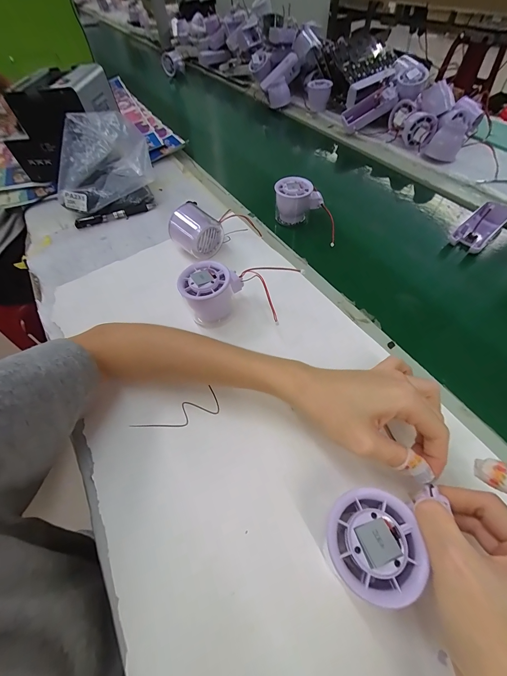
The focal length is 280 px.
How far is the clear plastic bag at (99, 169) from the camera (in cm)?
47.8
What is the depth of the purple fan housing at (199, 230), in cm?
39.8
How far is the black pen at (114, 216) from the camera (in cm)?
48.7
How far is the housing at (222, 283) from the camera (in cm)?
32.3
